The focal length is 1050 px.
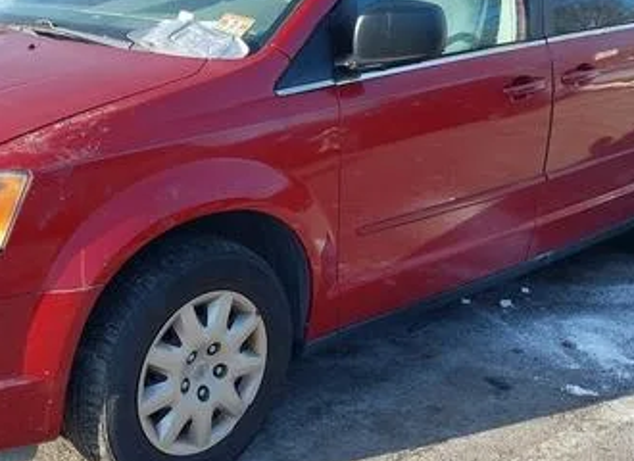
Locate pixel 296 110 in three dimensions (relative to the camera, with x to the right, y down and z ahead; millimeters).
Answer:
(-62, -365, 3177)

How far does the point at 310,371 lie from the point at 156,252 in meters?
1.30

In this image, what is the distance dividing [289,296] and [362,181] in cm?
44

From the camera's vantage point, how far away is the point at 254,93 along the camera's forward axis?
3.07 metres

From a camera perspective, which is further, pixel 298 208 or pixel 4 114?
pixel 298 208

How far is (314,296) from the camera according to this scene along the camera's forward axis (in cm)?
342

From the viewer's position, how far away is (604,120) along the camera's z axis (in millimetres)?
4568

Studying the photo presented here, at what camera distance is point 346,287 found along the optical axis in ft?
11.5

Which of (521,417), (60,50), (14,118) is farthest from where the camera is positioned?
(521,417)

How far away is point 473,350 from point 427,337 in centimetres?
22

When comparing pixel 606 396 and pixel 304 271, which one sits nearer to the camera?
pixel 304 271

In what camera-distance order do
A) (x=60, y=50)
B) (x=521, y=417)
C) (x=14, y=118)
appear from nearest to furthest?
1. (x=14, y=118)
2. (x=60, y=50)
3. (x=521, y=417)

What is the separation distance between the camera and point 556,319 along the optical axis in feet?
15.5

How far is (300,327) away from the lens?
3461 mm

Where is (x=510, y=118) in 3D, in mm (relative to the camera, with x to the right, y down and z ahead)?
(721, -423, 3979)

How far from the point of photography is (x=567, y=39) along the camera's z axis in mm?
4265

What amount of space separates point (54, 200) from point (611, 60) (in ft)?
9.09

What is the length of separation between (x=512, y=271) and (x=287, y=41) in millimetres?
1600

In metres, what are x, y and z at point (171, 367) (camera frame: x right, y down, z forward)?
(-0.42, 0.39, 3.01)

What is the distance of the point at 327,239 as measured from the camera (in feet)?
11.0

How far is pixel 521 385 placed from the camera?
406 cm

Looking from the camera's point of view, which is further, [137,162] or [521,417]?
[521,417]

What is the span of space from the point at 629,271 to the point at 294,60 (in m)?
2.87
